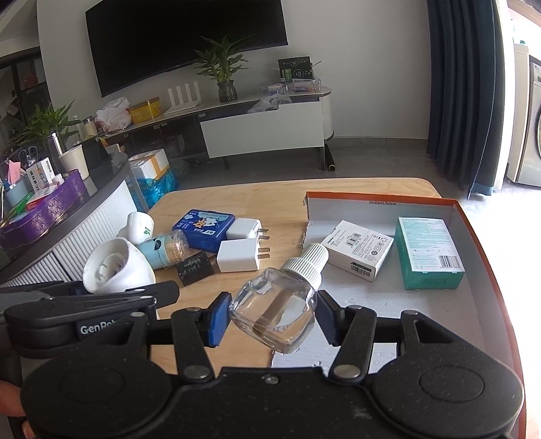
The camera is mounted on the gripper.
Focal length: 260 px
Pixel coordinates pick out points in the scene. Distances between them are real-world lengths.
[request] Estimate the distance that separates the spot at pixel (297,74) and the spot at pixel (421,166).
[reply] 873 mm.
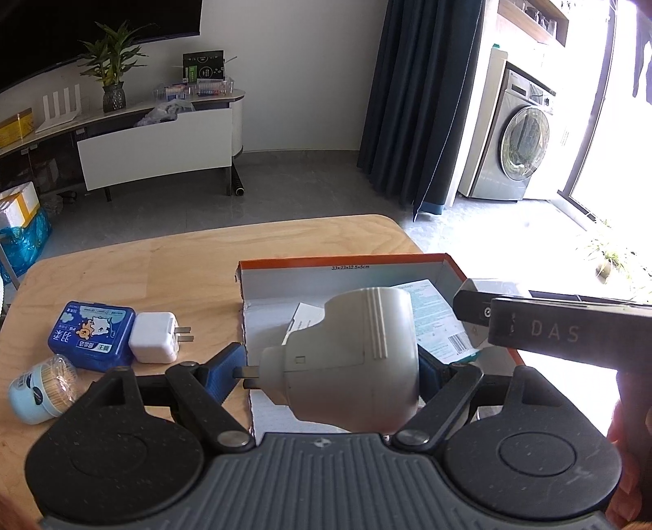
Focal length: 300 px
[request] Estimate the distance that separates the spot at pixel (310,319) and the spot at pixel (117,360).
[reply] 147 mm.
